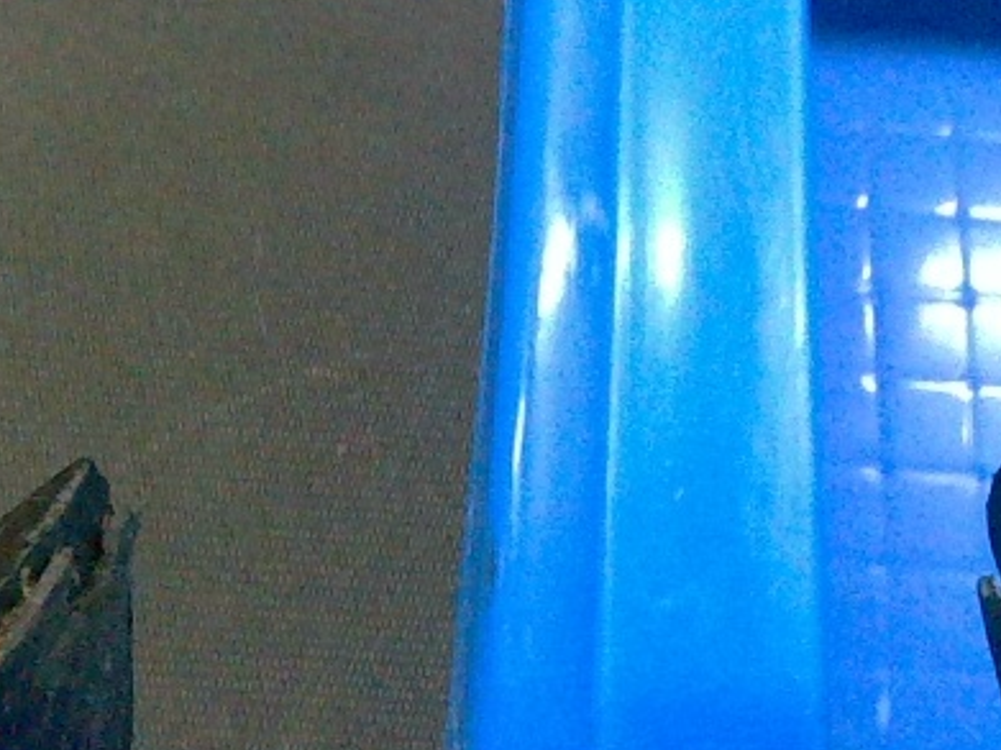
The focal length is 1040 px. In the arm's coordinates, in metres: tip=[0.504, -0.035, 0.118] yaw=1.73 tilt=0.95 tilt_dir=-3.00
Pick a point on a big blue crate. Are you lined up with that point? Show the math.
Big blue crate: at (930, 247)
Spot straight below the gripper: (558, 502)
Offset right in the picture ≈ 0.107 m
Offset up in the picture ≈ 0.085 m
Picture right, in the arm's axes = (cos(yaw), sin(yaw)) = (cos(1.73), sin(1.73)) = (-0.159, 0.987)
Picture up, in the arm's axes = (-sin(yaw), cos(yaw)) = (-0.987, -0.159)
Move = offset right × picture right + offset up × picture up = 0.107 × (-0.159, 0.987) + 0.085 × (-0.987, -0.159) = (-0.101, 0.092) m
New position = tip + move = (0.504, -0.035) + (-0.101, 0.092) = (0.403, 0.057) m
Distance to move = √((-0.101)² + 0.092²) = 0.137 m
Lined up (within 0.02 m)? 0.137 ≥ 0.02, so no
